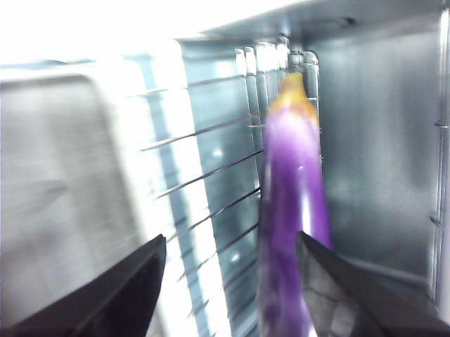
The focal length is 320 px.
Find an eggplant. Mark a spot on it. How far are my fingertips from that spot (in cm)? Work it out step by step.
Where the fingertips would meet: pixel (233, 243), depth ≈ 12.3 cm
Eggplant: pixel (292, 211), depth ≈ 17.6 cm
Forward = object depth - fingertip depth = 17.6 - 12.3 = 5.3 cm
Right of the fingertips ≈ 3.3 cm
Down from the fingertips ≈ -0.5 cm
Distance = √(forward² + right² + down²) = √(5.3² + 3.3² + (-0.5)²) = 6.3 cm
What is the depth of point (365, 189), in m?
0.296
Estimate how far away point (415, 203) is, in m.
0.270
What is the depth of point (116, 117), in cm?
20.0
